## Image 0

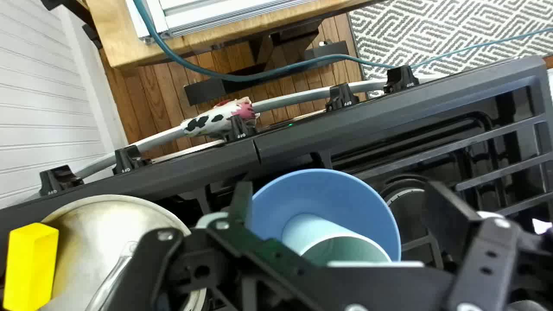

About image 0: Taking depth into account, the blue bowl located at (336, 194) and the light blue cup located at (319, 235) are 11 cm apart.
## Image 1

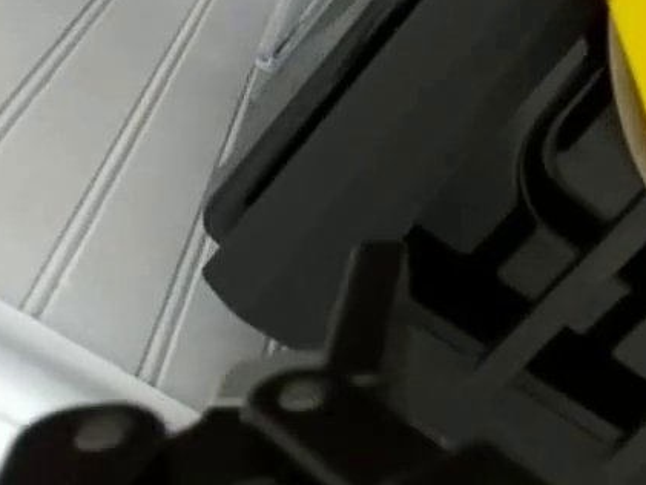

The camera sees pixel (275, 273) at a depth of 30 cm.
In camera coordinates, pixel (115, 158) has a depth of 48 cm.
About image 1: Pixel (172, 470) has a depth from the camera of 11 cm.
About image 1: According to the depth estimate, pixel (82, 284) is 41 cm from the camera.
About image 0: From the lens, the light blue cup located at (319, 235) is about 24 cm away.
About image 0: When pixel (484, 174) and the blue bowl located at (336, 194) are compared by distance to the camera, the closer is the blue bowl located at (336, 194).
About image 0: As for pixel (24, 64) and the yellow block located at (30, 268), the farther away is pixel (24, 64).
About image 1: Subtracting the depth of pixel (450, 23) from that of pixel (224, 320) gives 18 cm.
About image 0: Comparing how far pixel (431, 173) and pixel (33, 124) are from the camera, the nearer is pixel (431, 173).
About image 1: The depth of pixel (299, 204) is 29 cm.
